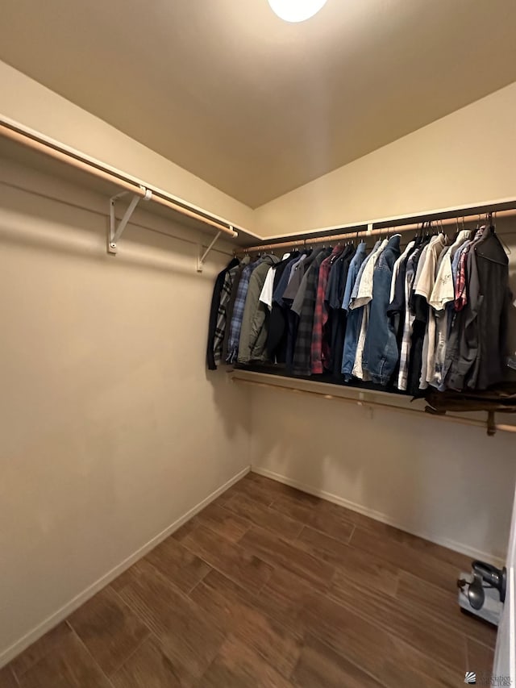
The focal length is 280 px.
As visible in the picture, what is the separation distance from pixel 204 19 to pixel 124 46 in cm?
33

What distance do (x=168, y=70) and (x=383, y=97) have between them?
1073mm

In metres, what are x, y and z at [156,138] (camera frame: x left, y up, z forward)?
(0.56, 1.14, 1.55)

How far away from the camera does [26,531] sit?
1.24 meters

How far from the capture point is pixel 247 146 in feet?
5.65

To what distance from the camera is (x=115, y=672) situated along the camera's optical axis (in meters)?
1.14

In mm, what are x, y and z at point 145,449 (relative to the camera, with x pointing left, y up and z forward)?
(688, -646, 1711)

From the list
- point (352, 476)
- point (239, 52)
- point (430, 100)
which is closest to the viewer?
point (239, 52)

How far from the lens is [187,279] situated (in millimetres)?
1884

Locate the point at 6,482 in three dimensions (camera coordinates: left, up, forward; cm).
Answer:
(106, -58, 118)

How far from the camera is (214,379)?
2182 millimetres

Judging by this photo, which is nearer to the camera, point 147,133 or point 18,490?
point 18,490

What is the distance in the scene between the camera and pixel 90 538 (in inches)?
57.5

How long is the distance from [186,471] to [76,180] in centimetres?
182

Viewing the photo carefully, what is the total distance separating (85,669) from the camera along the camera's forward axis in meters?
1.15

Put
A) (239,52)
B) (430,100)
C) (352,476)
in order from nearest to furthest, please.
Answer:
(239,52) < (430,100) < (352,476)

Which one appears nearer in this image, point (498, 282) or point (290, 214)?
point (498, 282)

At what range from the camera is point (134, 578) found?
156cm

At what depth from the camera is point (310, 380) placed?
1.84m

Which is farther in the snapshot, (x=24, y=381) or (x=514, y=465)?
(x=514, y=465)

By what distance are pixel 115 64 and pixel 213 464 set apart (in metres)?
2.37

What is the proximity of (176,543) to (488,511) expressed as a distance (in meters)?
1.94

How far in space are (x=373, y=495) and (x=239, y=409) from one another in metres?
1.21
